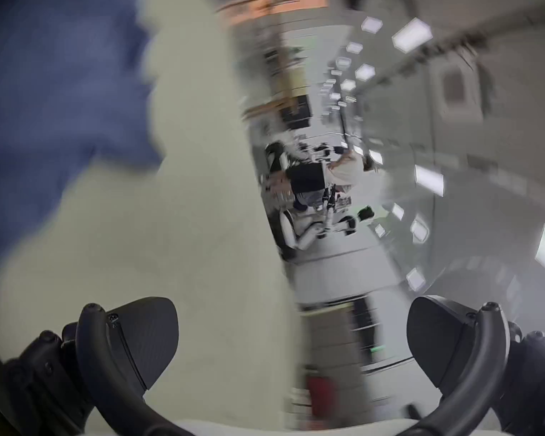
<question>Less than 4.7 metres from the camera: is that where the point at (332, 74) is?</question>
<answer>nope</answer>
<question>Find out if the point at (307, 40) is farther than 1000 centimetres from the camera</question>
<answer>nope</answer>
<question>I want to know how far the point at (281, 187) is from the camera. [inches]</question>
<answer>~110 inches</answer>
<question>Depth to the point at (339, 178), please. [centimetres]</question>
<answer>~258 centimetres</answer>
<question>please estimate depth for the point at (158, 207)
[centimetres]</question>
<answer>~34 centimetres</answer>
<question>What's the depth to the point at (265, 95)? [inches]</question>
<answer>~188 inches</answer>
